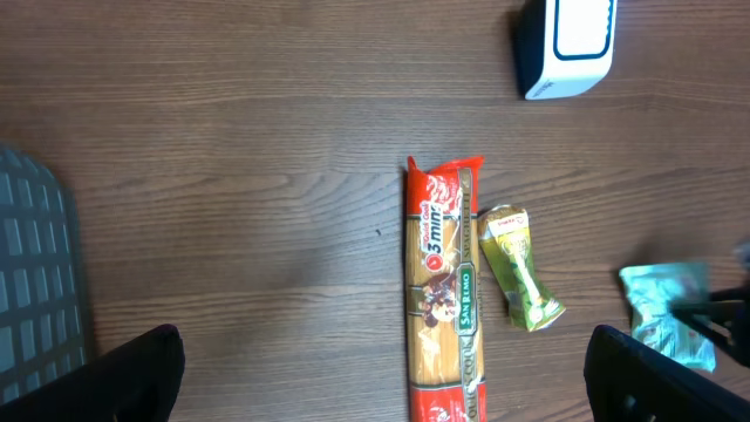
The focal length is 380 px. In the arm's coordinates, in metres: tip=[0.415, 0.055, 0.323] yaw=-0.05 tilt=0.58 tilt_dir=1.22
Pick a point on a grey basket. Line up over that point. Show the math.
Grey basket: pixel (45, 347)
Spot straight below the gripper: (316, 271)
Offset right in the image ≈ -0.204 m
Offset up in the image ≈ -0.052 m
Image right, in the arm's axes = (cos(yaw), sin(yaw)) = (cos(-0.05), sin(-0.05)) = (0.999, -0.050)
Image up, in the arm's axes = (-sin(yaw), cos(yaw)) = (0.050, 0.999)
Move = offset right * image right + offset up * image up = -0.204 * (0.999, -0.050) + (-0.052) * (0.050, 0.999) = (-0.206, -0.042) m
Goal = tip + move = (0.415, 0.055) + (-0.206, -0.042) = (0.209, 0.013) m
Length of the move = sqrt((-0.206)^2 + (-0.042)^2) = 0.210 m
Lined up already (within 0.02 m)? 0.210 >= 0.02, so no
